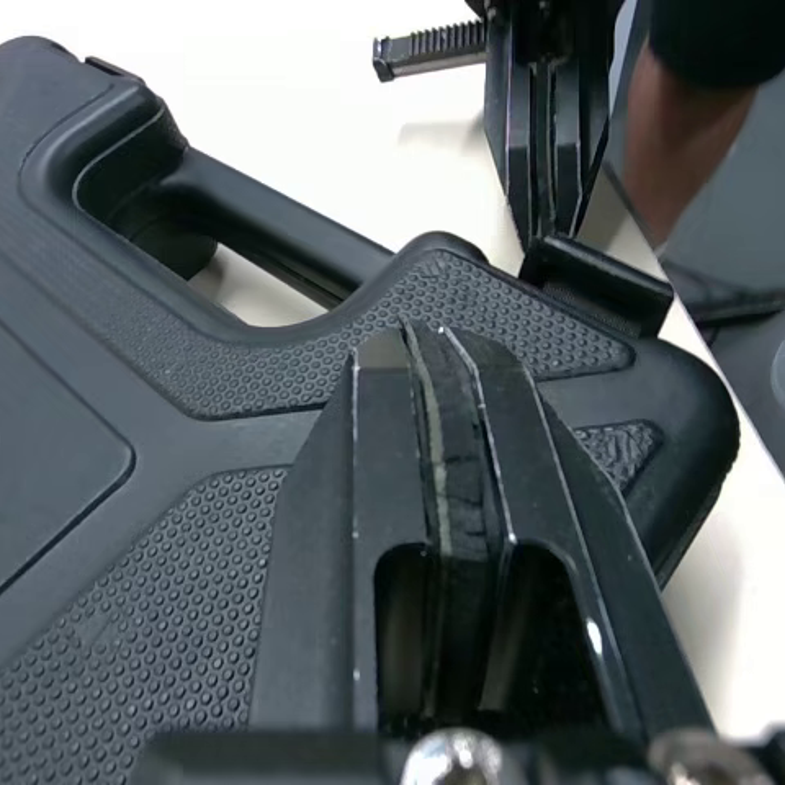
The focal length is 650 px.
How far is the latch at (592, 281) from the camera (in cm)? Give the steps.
Actual span ≈ 3.4 cm
Edge pixels: (528, 252), (666, 316)
Span in pixels = √((666 − 528)² + (316 − 252)²) = 152 px
Distance from the camera = focal length × actual span / span in pixels = 650 × 3.4 / 152 = 14.5 cm
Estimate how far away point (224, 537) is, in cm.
9.1
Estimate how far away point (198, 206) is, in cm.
17.6
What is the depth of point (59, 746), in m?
0.080
